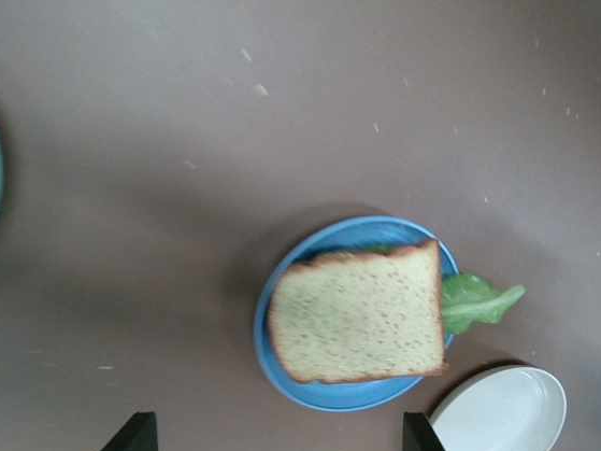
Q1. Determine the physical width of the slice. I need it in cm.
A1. 15.3 centimeters.

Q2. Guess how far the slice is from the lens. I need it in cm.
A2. 36.9 centimeters.

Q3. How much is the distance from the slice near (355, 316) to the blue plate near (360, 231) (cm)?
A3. 7.5 centimeters.

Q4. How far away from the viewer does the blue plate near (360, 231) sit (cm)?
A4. 36.2 centimeters.

